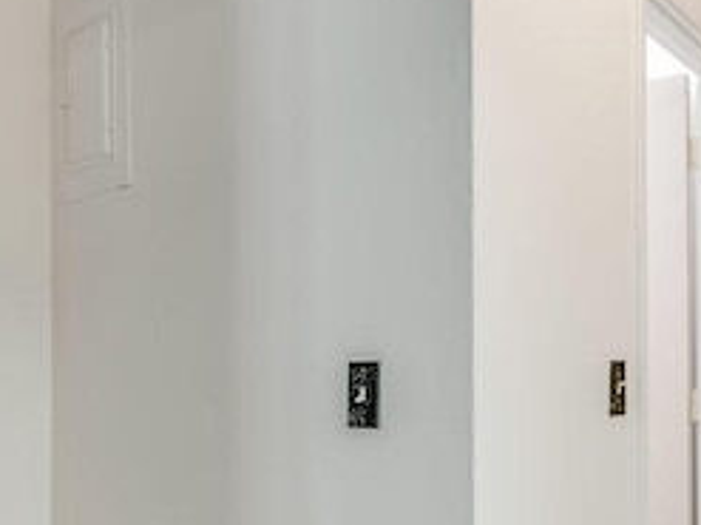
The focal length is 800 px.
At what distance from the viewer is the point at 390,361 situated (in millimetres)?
1403

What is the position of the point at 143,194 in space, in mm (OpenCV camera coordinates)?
(-473, -147, 2067)

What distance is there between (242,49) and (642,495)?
50.5 inches

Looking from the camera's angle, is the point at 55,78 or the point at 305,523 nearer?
the point at 305,523

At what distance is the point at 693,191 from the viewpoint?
229 centimetres

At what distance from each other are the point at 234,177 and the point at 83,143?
0.67 metres

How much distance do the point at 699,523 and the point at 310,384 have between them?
134cm

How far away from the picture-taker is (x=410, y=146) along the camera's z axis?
141 centimetres

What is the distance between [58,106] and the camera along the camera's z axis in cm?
241

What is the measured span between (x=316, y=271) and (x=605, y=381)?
2.04 feet

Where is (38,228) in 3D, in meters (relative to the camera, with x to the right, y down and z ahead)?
(-0.82, -0.07, 2.37)

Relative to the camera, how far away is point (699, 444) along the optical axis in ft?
7.12

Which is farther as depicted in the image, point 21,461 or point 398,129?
point 21,461

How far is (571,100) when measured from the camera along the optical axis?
1543mm

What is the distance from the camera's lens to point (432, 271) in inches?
53.0

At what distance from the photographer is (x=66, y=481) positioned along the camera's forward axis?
87.8 inches

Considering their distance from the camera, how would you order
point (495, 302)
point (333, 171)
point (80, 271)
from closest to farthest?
point (495, 302) → point (333, 171) → point (80, 271)

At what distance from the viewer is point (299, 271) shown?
1.62 m

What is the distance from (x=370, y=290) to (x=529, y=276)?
0.94ft

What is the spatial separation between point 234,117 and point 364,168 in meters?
0.44

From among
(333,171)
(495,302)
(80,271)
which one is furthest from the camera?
(80,271)

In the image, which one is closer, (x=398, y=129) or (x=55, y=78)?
(x=398, y=129)

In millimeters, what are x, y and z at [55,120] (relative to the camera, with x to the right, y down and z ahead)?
(-767, -360, 2415)
